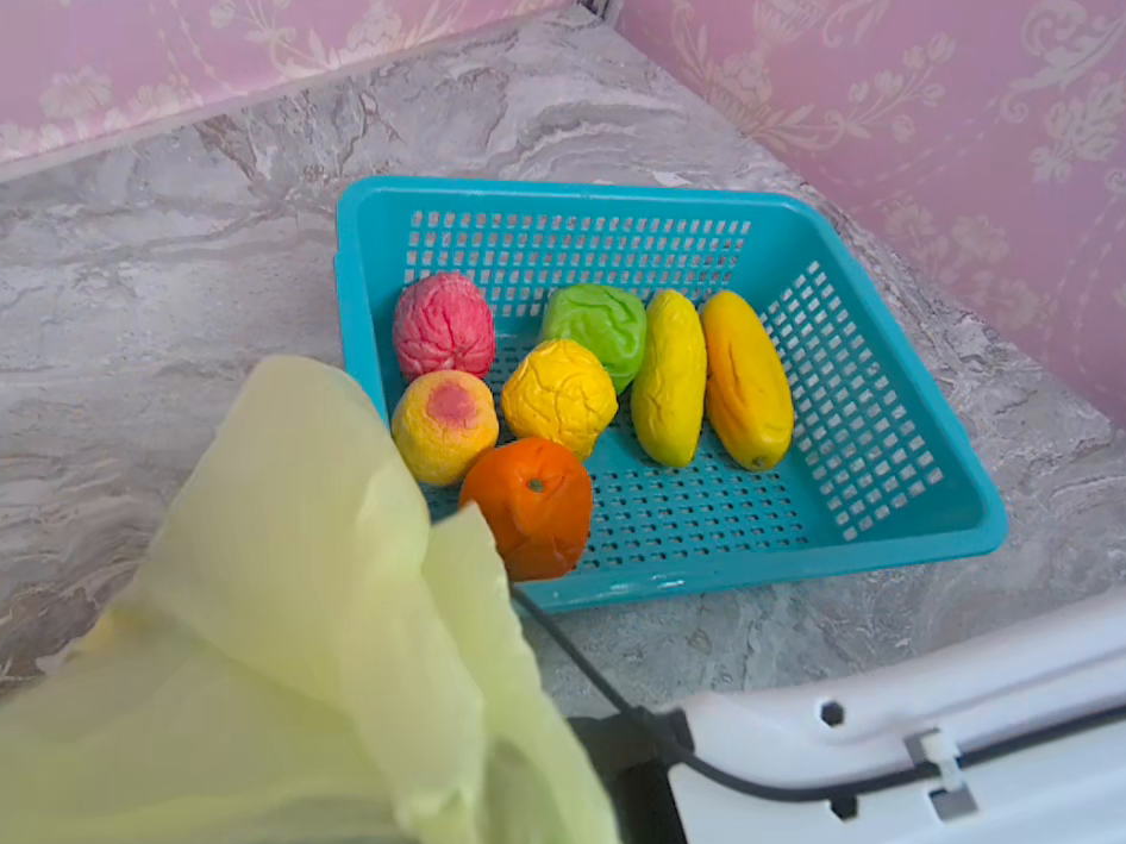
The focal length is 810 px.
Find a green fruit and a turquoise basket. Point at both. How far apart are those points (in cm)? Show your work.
Green fruit: pixel (594, 316), depth ≈ 52.1 cm
Turquoise basket: pixel (880, 494), depth ≈ 50.3 cm
Offset across the image ≈ 20.6 cm
Depth offset = 52.1 − 50.3 = 1.8 cm
Distance = √(offset across the image² + depth offset²) = √(20.6² + 1.8²) = 20.7 cm
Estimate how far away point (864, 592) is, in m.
0.517
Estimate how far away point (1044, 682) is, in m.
0.181
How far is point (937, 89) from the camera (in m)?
0.746
